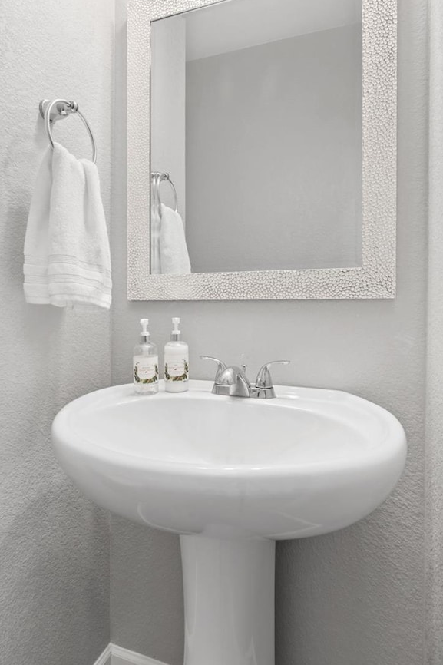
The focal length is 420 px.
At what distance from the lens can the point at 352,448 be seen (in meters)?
0.77

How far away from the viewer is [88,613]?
1173 mm

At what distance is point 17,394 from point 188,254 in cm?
56

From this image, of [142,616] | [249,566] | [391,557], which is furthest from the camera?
[142,616]

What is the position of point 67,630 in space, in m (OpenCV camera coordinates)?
(-0.39, 0.76, 1.09)

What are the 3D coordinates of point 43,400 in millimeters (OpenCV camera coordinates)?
(-431, 164, 1022)

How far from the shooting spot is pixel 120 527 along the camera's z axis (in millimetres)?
1254

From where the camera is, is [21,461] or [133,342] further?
[133,342]

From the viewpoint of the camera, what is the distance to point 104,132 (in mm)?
1220

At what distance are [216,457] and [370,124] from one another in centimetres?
84

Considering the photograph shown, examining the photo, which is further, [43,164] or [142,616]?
[142,616]

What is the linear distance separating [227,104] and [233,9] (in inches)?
9.8

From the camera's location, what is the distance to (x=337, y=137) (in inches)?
40.5

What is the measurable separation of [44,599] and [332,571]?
0.70m

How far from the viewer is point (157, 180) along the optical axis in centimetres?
120

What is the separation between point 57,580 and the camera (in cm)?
106

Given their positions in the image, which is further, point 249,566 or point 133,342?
point 133,342

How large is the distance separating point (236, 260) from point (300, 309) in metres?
0.22

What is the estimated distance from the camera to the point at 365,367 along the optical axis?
1007mm

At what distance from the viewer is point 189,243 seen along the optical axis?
1.17 meters

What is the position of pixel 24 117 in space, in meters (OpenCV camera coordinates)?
(-0.44, -0.48, 0.94)

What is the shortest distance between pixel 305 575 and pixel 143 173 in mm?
1159

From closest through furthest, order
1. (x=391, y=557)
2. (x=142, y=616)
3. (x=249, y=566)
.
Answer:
(x=249, y=566) → (x=391, y=557) → (x=142, y=616)
